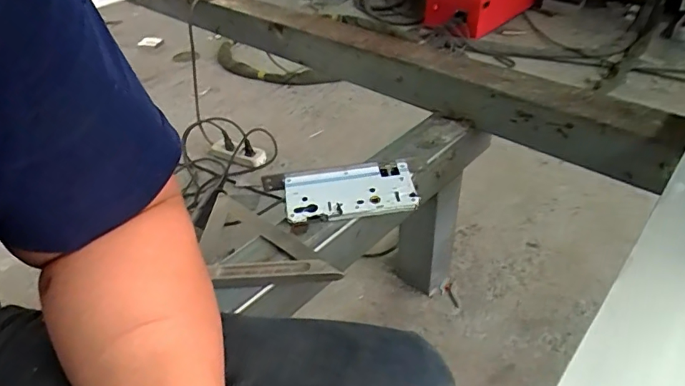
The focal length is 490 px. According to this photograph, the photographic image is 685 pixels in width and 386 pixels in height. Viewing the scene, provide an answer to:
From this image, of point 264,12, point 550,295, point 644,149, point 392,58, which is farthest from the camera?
point 264,12

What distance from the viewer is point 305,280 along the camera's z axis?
569 millimetres

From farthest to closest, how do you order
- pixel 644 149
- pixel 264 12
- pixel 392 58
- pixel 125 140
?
pixel 264 12
pixel 392 58
pixel 644 149
pixel 125 140

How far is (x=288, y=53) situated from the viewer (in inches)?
41.87

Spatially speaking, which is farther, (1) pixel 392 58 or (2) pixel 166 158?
(1) pixel 392 58

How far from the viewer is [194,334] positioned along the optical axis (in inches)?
11.04

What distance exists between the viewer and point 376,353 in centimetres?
31.4

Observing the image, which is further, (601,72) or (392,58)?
(601,72)

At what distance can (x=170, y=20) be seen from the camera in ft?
4.506

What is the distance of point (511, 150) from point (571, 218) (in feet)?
0.748

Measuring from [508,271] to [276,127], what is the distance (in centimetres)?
90.6

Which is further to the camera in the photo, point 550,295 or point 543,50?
point 543,50

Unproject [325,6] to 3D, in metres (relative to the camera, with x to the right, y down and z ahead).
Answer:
(-0.082, -0.921, 2.420)

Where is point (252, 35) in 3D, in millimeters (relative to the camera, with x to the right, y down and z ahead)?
(-205, -361, 1120)

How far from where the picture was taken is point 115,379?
24.9cm

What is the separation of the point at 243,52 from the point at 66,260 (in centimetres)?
201.8

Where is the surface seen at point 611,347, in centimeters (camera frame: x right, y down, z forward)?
(18.4, 10.6, 33.5)

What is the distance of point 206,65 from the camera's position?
197.7 centimetres

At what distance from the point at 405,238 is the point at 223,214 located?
45.7 centimetres

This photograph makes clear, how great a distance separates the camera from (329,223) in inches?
25.56

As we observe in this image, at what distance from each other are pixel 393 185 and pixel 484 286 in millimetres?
445

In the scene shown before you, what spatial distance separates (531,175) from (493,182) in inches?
4.13

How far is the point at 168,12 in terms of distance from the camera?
1.364 m
